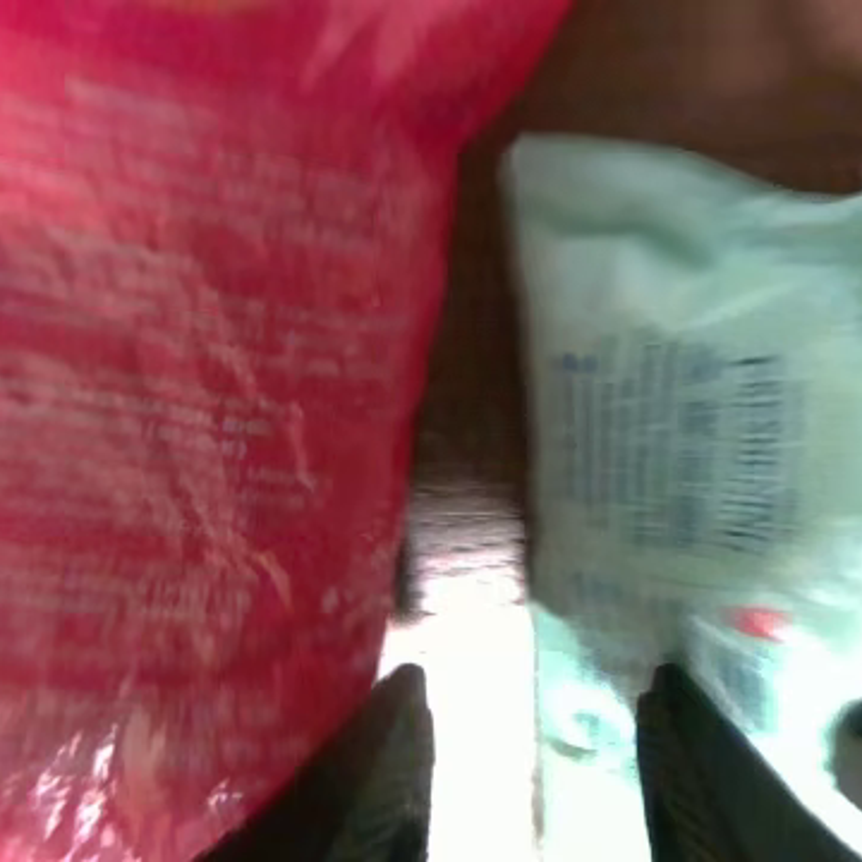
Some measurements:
[request] Is the red sweet bag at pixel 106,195 within 3 centimetres of the gripper's line of approach?
[reply] no
[request] Looking down the gripper's axis, how far ahead of the tips is the red sweet bag?
[reply] 1.4 centimetres from the fingertips.
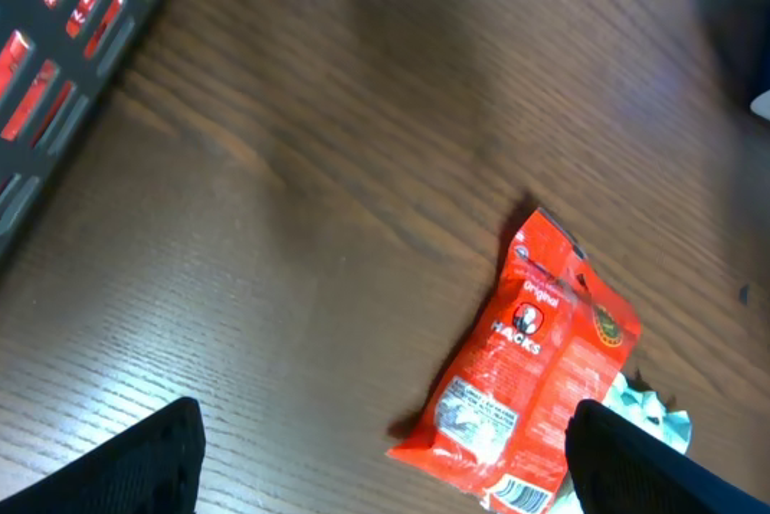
[request] Looking down the gripper's axis, how far ahead of the tips is the red snack bag at pixel 553,339?
[reply] 14.7 centimetres from the fingertips.
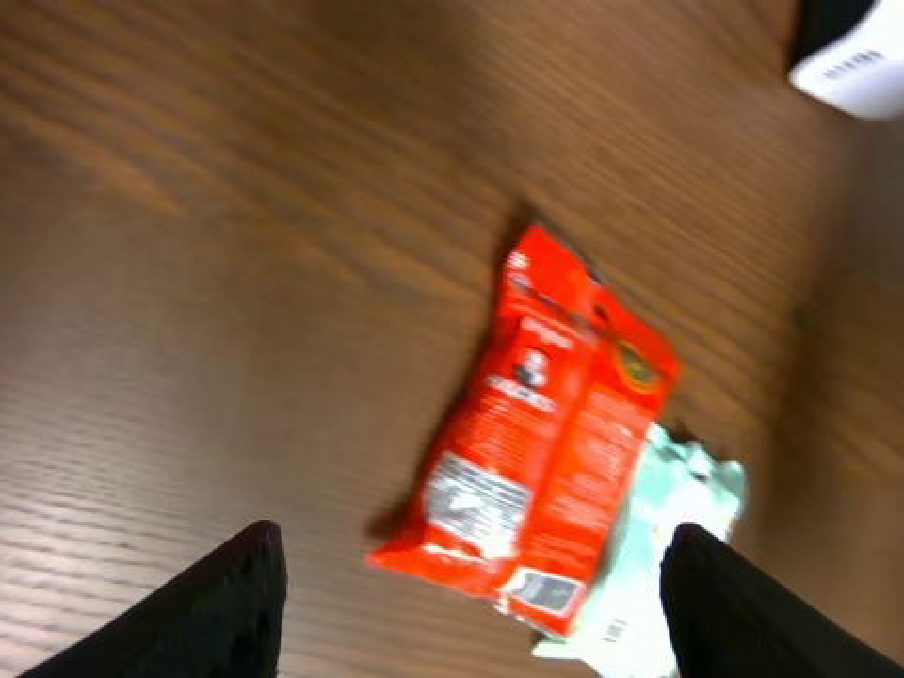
[request] Looking down the gripper's axis, how far ahead of the tips is the barcode at pixel 543,590?
[reply] 12.9 centimetres from the fingertips.
